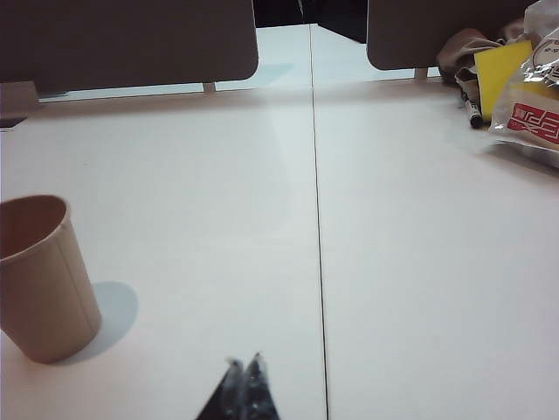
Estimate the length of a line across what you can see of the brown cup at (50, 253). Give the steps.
Physical span ~ 11.2 cm
Opposite edges: (50, 195), (50, 363)
Apparent span = 363 - 195 = 168 px
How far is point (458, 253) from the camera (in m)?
0.329
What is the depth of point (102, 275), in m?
0.340
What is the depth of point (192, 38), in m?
0.726
